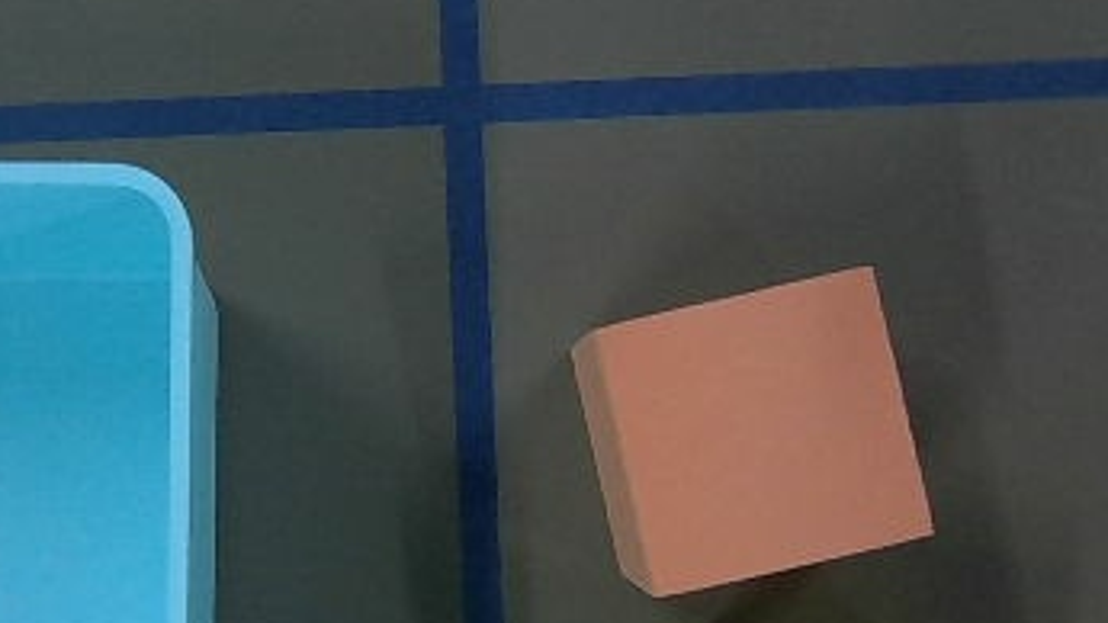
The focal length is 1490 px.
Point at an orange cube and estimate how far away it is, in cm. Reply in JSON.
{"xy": [749, 422], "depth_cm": 32.6}
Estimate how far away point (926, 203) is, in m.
0.385
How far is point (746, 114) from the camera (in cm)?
38.7
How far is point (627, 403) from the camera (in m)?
0.327
